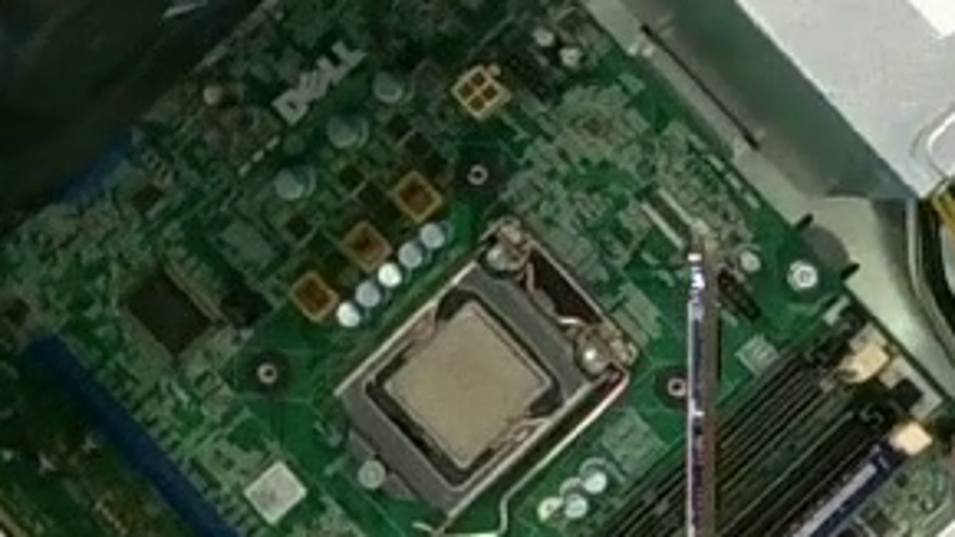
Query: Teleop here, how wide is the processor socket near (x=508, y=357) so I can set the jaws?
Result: 6.6cm
